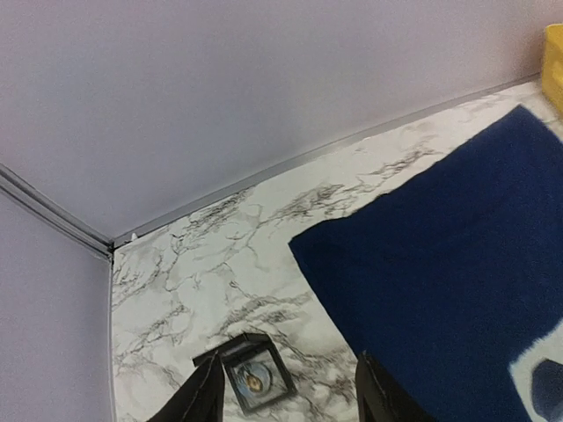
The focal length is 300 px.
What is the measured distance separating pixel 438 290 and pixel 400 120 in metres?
0.27

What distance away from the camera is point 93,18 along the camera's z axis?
0.23m

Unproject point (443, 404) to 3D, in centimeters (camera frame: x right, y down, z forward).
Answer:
(15.9, 19.0, 23.0)

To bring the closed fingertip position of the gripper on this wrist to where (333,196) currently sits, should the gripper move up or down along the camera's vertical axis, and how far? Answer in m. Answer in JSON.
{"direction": "up", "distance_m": 0.081}

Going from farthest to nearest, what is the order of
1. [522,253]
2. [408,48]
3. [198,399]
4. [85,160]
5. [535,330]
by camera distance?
[85,160] → [408,48] → [522,253] → [535,330] → [198,399]

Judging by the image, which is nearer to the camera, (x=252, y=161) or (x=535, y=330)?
(x=535, y=330)

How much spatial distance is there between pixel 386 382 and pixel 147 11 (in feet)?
1.19

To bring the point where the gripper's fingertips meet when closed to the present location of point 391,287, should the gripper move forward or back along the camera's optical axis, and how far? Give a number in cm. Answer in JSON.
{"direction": "forward", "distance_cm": 22.2}

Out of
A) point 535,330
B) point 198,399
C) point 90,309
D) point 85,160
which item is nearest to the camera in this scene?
point 198,399

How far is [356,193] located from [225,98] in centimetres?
21.5

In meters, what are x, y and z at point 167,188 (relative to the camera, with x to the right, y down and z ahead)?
(-0.199, -0.047, 0.468)

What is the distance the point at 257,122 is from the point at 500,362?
42.5 centimetres

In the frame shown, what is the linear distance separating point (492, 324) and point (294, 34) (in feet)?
1.30

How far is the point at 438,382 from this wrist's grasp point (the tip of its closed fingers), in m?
0.24

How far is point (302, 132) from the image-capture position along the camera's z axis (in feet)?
1.43

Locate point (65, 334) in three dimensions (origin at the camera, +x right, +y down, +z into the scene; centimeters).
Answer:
(-37.1, 19.7, 37.6)

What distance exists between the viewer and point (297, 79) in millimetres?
358

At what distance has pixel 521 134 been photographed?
34.0cm

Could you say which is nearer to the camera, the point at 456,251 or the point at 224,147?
the point at 456,251

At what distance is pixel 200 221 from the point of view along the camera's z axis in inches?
18.29

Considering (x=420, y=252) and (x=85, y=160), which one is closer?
(x=420, y=252)

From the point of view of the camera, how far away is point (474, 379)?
0.758 ft

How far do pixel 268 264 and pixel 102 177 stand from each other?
30.1 centimetres

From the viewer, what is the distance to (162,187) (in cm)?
46.3

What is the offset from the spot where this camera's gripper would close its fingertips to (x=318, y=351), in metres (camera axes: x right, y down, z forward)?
(0.035, 0.097, 0.215)

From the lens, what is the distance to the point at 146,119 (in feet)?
1.16

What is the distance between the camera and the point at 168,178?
45.0 centimetres
